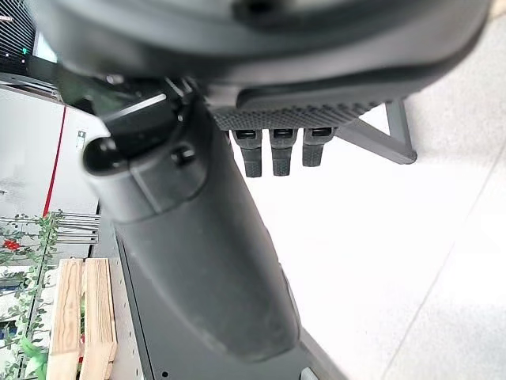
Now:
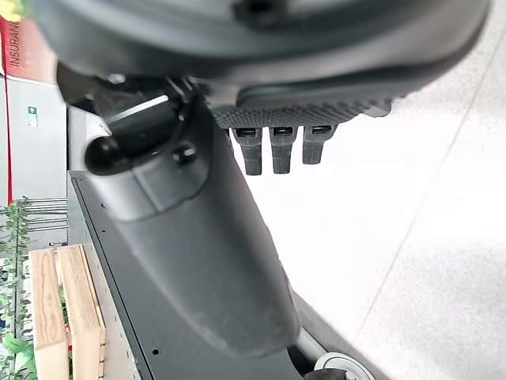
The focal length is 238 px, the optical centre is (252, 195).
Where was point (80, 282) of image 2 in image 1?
[101, 294]
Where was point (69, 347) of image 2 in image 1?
[81, 358]
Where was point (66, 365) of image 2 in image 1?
[73, 377]
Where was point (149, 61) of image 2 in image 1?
on the gripper
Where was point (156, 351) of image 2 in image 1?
[165, 374]
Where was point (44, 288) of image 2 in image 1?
[68, 296]
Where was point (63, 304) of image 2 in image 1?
[82, 314]
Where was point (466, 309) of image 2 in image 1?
[495, 370]
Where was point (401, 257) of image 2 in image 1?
[426, 307]
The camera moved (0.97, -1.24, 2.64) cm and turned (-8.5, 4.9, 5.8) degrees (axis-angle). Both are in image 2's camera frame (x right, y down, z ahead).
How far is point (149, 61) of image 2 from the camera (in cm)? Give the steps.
Match in image 1: it moves with the camera, so can't triangulate
Depth by eye ≈ 4.7 cm
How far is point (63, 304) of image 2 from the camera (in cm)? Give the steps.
Match in image 1: (82, 314)
Lens distortion: small
Without the rotation = (82, 314) rotated by (8.5, -4.9, -5.8) degrees = (74, 296)
Parallax in x = 74 − 63 = 11 px
Pixels from centre = 74 − 252 = -178 px
Depth = (focal length × move right − pixels from centre × move ahead) / parallax = (238 × 0.97 − (-178) × 2.64) / 11 = (230.86 − (-469.92)) / 11 = 700.78 / 11 = 63.7 cm
